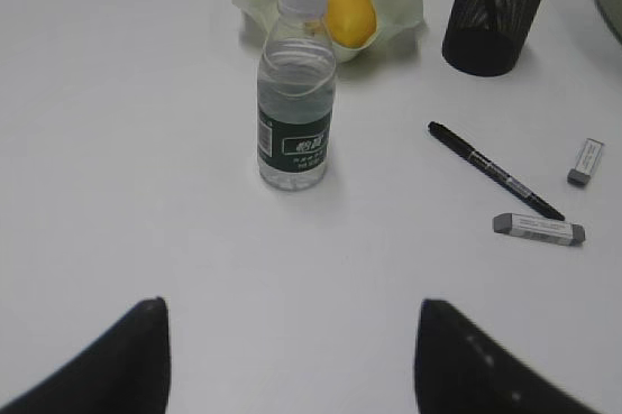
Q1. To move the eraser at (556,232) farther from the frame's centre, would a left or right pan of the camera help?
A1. left

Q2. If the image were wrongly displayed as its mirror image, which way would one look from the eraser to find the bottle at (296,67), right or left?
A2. right

